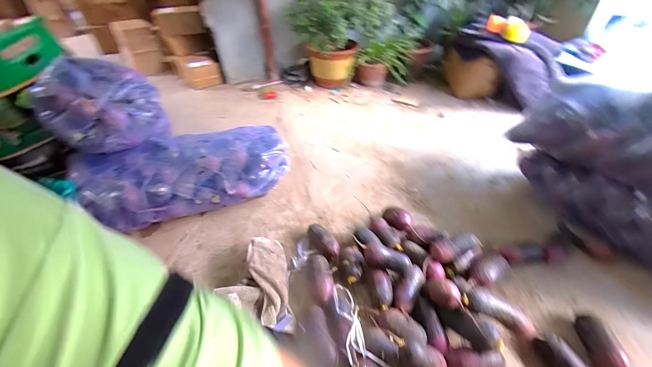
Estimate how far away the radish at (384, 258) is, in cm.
72.2
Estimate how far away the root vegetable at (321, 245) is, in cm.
83.0
